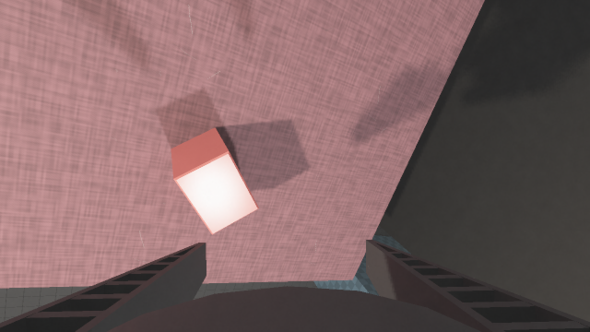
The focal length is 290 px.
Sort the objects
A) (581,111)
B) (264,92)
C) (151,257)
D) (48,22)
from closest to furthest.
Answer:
(48,22)
(264,92)
(151,257)
(581,111)

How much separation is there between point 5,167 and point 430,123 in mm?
707

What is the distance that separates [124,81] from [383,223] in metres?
0.657

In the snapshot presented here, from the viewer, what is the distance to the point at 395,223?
2.311 feet

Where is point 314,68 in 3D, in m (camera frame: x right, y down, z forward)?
(0.020, -0.100, 0.296)

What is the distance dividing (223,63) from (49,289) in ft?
4.606

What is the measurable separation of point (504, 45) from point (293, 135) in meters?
0.510

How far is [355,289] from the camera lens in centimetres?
129.1

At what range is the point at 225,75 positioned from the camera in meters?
0.265

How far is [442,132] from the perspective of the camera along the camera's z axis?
639mm

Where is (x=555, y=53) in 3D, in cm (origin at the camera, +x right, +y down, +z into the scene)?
(43.5, -18.7, 48.2)

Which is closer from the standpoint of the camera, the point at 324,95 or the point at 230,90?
the point at 230,90

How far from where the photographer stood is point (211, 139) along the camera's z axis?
0.254m

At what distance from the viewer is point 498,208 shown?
51.6cm

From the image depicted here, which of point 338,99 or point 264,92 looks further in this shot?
point 338,99

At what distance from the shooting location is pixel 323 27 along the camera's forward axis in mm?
283

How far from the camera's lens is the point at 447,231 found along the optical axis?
1.933ft

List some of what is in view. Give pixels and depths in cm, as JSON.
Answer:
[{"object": "block", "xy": [211, 181], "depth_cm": 22.5}]
